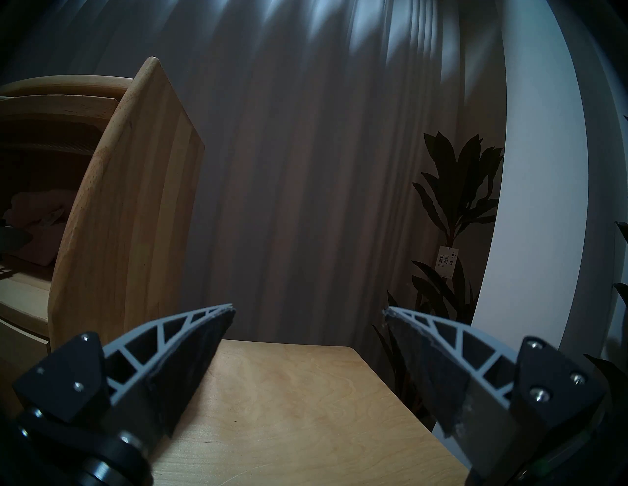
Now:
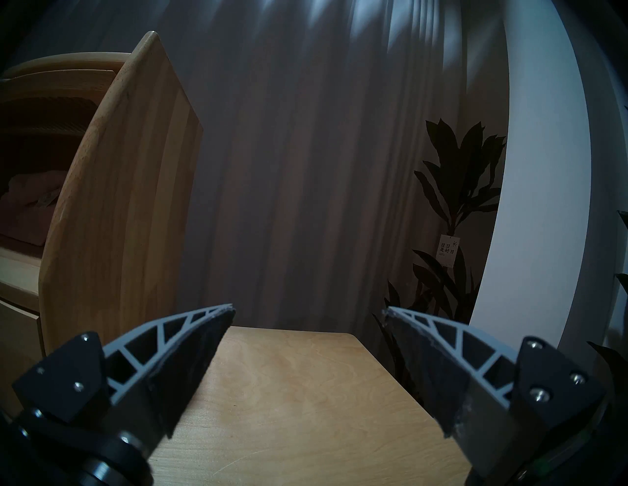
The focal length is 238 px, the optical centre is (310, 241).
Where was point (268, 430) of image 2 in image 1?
[268, 445]
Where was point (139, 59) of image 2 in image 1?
[141, 87]
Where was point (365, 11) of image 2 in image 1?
[364, 24]
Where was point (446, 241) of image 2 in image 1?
[444, 252]
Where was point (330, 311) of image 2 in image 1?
[330, 322]
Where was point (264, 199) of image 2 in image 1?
[264, 211]
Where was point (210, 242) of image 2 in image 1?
[210, 253]
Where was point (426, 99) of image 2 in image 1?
[425, 111]
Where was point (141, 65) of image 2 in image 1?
[144, 92]
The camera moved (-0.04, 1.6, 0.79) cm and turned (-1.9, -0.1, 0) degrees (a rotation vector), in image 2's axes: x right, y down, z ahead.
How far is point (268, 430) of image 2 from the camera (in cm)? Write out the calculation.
In image 1: (268, 445)
Lens distortion: too large to triangulate
Estimated depth: about 27.4 cm
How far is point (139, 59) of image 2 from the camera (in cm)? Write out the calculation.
In image 1: (141, 87)
Lens distortion: too large to triangulate
Estimated depth: about 16.8 cm
